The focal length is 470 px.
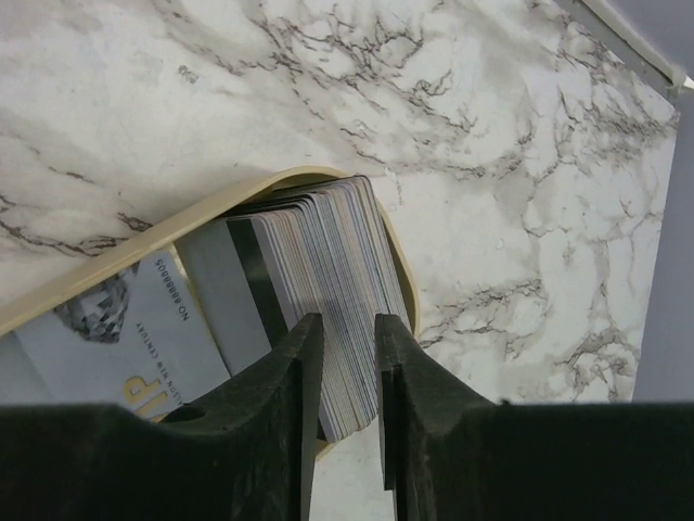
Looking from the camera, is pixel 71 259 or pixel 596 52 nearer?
pixel 71 259

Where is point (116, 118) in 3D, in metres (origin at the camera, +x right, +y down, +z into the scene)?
(-0.082, -0.050, 0.171)

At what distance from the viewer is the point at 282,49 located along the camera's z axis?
0.665ft

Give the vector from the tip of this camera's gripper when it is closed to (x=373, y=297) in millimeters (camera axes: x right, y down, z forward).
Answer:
(8, -6, 16)

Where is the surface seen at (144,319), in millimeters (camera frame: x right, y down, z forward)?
(-74, 22, 176)

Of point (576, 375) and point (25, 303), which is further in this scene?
point (576, 375)

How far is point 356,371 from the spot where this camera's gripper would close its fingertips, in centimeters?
2.4

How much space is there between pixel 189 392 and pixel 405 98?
17.2 cm

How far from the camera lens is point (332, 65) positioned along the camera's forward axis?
8.52 inches

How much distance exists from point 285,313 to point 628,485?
5.26 inches

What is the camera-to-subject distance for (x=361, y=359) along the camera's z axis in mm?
164

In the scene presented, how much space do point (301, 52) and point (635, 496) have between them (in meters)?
0.21

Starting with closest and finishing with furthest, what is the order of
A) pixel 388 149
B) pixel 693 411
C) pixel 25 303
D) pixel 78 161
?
pixel 693 411 → pixel 25 303 → pixel 78 161 → pixel 388 149

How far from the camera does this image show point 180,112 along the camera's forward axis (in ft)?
0.60

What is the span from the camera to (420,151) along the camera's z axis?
9.84 inches

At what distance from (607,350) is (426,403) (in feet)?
1.21

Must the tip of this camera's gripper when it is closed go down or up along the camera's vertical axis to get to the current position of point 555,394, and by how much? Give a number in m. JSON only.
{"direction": "down", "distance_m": 0.081}

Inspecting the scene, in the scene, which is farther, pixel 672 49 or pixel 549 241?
pixel 672 49

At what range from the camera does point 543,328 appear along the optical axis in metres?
0.33

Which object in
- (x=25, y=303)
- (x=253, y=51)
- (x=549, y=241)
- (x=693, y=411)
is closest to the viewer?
(x=693, y=411)

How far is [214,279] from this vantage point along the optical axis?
17.8 cm

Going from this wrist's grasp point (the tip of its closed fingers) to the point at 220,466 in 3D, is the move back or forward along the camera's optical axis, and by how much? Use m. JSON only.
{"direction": "back", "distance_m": 0.099}

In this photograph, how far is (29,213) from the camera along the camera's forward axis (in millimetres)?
159

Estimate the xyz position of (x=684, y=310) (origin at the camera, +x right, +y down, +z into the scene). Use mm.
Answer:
(311, 47, 413)

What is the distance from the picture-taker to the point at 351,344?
0.532ft

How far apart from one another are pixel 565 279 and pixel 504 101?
0.14 metres

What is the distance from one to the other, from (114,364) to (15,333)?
1.24 inches
